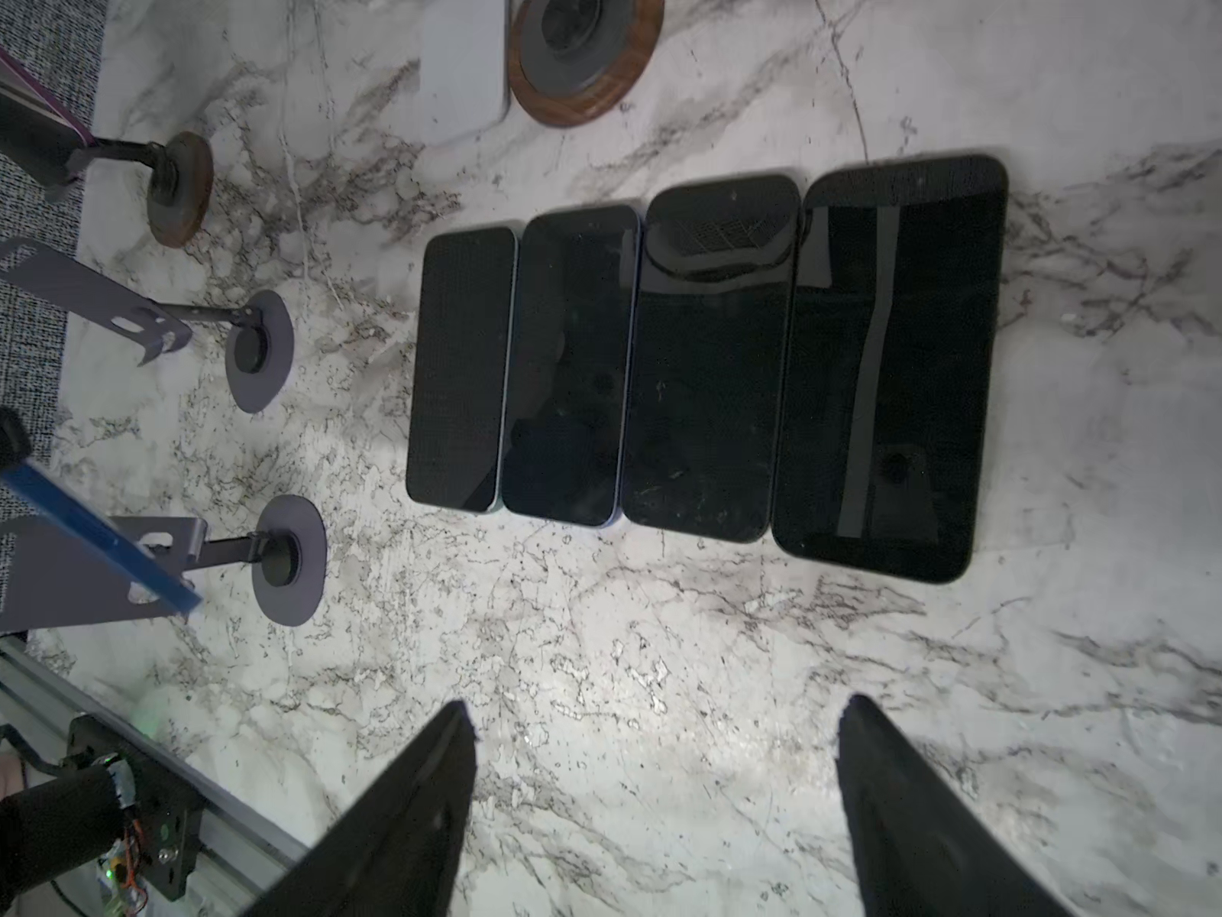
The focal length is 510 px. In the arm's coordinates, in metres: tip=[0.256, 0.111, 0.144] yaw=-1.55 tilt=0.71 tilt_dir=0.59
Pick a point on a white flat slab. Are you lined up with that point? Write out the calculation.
White flat slab: pixel (463, 71)
Going straight down, the gripper lands at: (774, 604)
Gap right in the picture ≈ -0.171 m
Gap up in the picture ≈ 0.277 m
Picture right, in the arm's axes = (cos(yaw), sin(yaw)) = (cos(-1.55), sin(-1.55)) = (0.021, -1.000)
Picture up, in the arm's axes = (-sin(yaw), cos(yaw)) = (1.000, 0.021)
Move = gap right × picture right + gap up × picture up = -0.171 × (0.021, -1.000) + 0.277 × (1.000, 0.021) = (0.273, 0.177) m
New position = tip + move = (0.256, 0.111) + (0.273, 0.177) = (0.529, 0.288) m
Distance to move = √(0.273² + 0.177²) = 0.325 m
Lined up (within 0.02 m)? 0.325 ≥ 0.02, so no
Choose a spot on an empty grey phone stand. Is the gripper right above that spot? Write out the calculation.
Empty grey phone stand: pixel (62, 571)
Going straight down, the gripper lands at: (774, 604)
Gap right in the picture ≈ -0.351 m
Gap up in the picture ≈ 0.005 m
Picture right, in the arm's axes = (cos(yaw), sin(yaw)) = (cos(-1.55), sin(-1.55)) = (0.021, -1.000)
Picture up, in the arm's axes = (-sin(yaw), cos(yaw)) = (1.000, 0.021)
Move = gap right × picture right + gap up × picture up = -0.351 × (0.021, -1.000) + 0.005 × (1.000, 0.021) = (-0.002, 0.351) m
New position = tip + move = (0.256, 0.111) + (-0.002, 0.351) = (0.254, 0.462) m
Distance to move = √((-0.002)² + 0.351²) = 0.351 m
Lined up (within 0.02 m)? 0.351 ≥ 0.02, so no
